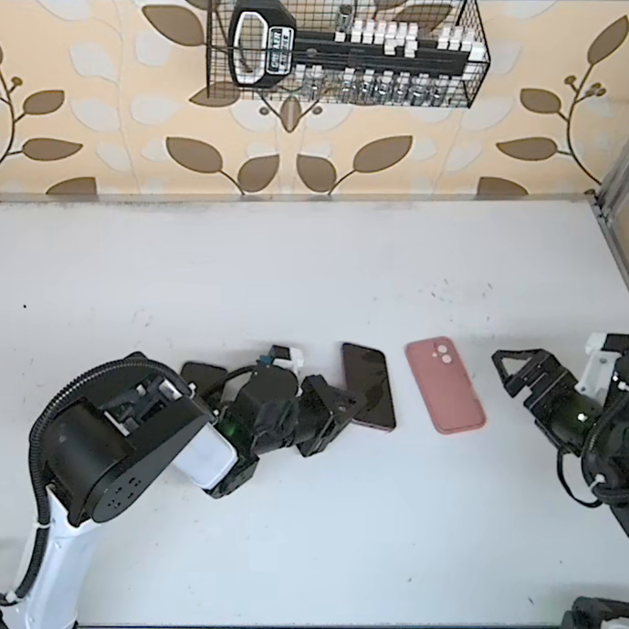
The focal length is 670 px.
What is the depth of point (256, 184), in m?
1.246
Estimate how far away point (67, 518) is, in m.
0.550
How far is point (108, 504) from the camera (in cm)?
52.7
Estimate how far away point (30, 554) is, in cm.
60.0
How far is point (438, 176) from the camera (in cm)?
122.8
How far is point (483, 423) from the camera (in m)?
0.946
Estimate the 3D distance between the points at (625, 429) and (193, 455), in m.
0.424
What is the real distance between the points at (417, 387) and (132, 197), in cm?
61.3
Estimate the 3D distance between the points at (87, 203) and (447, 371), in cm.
68.9
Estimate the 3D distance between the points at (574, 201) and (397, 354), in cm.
49.4
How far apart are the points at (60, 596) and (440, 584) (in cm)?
46.6
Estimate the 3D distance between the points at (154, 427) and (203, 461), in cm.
14.1
